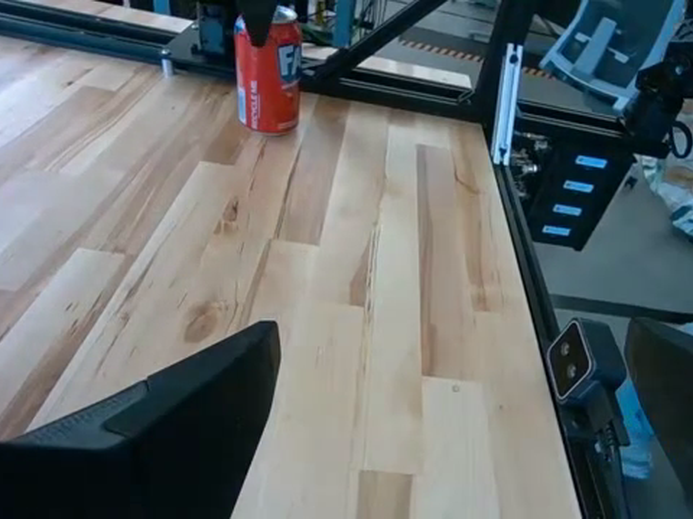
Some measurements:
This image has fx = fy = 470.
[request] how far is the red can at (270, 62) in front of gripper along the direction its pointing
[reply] Estimated 413 mm.
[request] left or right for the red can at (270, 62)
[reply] It's left for the red can at (270, 62).
